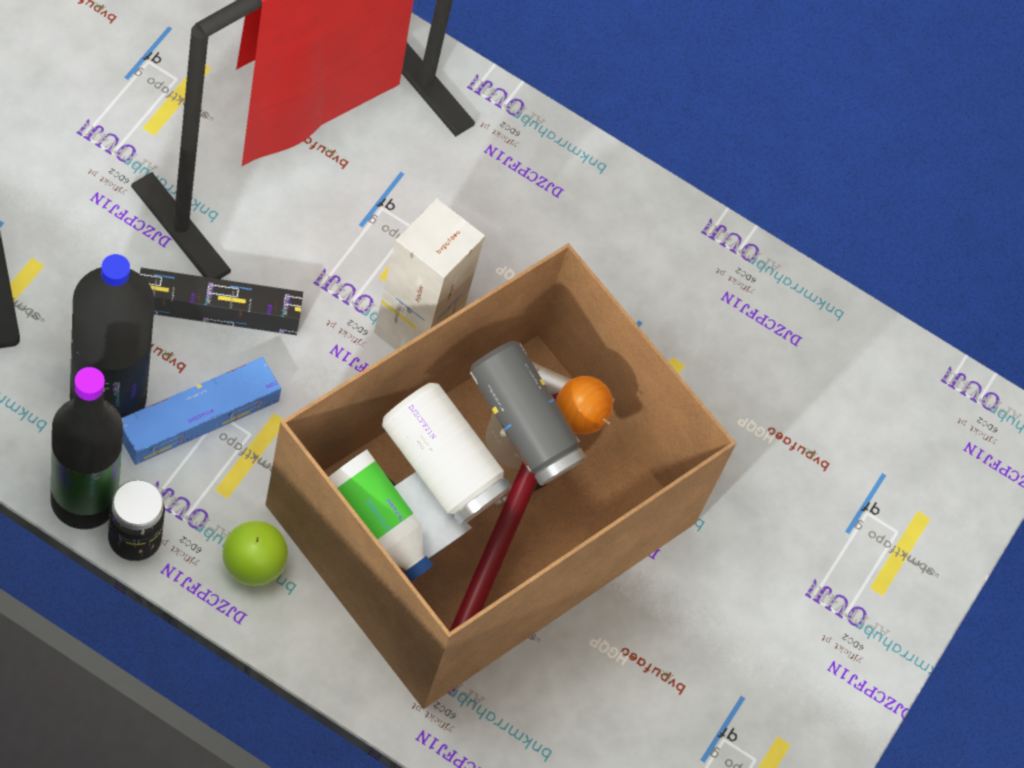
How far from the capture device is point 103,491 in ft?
10.443

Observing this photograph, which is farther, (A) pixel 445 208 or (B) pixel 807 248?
(B) pixel 807 248

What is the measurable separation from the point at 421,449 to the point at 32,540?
3.830 ft

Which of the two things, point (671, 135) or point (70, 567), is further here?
point (671, 135)

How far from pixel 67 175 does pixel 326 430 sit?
1.639 ft

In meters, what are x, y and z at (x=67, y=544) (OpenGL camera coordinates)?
(-0.497, -0.180, -3.249)

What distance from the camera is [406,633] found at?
3.136m

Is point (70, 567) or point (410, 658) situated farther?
point (70, 567)

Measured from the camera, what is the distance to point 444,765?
3.200 metres

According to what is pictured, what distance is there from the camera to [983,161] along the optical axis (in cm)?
467.2

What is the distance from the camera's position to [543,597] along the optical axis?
3169 millimetres

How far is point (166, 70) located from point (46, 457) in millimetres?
540

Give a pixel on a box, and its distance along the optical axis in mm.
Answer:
(199, 410), 3307 mm

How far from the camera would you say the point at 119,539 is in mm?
3205

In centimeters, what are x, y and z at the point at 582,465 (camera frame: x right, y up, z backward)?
(8.2, -9.5, -338.5)

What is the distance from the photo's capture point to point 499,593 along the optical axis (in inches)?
129.82

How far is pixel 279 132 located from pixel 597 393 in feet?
1.617

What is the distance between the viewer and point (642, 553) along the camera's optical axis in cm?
331.9
